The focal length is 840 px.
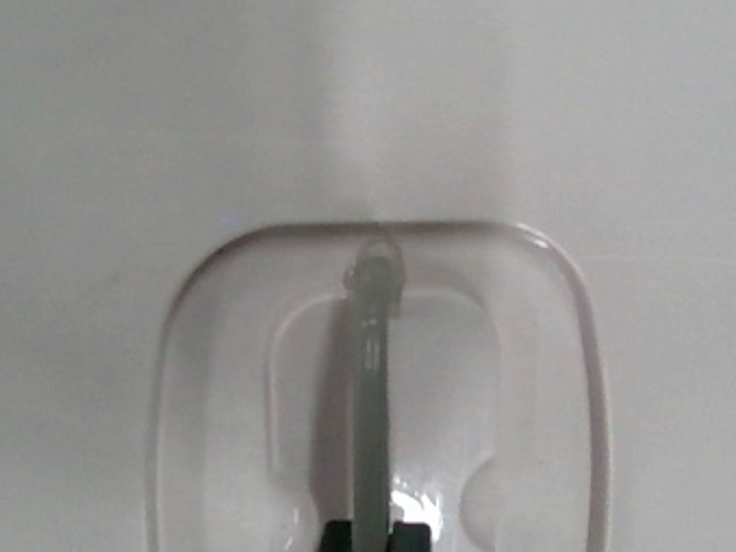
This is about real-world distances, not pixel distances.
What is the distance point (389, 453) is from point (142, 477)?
57mm

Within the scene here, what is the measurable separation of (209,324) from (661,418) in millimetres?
114

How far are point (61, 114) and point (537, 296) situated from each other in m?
0.114

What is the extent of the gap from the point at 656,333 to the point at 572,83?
0.065 metres

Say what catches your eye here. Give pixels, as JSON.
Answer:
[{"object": "clear handle", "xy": [372, 383]}]

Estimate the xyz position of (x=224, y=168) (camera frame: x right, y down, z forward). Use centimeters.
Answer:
(-3.1, -2.3, 18.7)

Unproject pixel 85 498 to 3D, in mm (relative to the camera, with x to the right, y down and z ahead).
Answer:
(-62, 49, 189)

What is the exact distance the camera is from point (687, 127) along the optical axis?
0.197 metres

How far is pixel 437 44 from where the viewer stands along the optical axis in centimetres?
18.8

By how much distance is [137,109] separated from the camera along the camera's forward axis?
0.182 meters

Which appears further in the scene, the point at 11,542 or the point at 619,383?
the point at 619,383

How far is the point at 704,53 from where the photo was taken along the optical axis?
0.632 feet

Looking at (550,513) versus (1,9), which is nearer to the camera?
(1,9)

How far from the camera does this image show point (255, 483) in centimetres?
19.5

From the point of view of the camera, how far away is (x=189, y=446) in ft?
0.634

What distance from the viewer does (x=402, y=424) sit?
0.653ft

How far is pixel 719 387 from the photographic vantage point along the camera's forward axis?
0.681 feet
